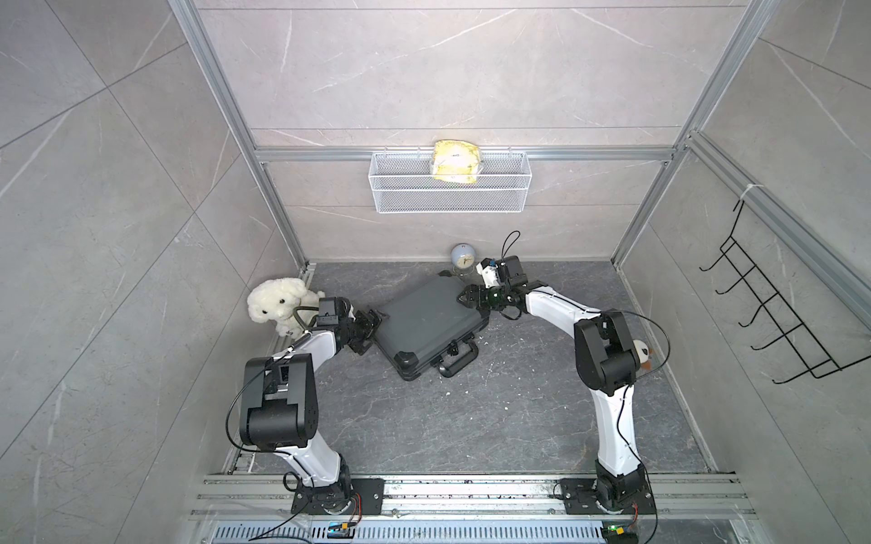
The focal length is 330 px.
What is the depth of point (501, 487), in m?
0.772
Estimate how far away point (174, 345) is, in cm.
69.9
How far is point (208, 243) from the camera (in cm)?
78.9
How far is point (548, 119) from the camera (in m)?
0.878
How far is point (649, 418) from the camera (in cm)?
86.8
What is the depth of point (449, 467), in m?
0.796
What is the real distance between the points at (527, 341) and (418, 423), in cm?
40.8
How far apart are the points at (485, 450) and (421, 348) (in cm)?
29.9
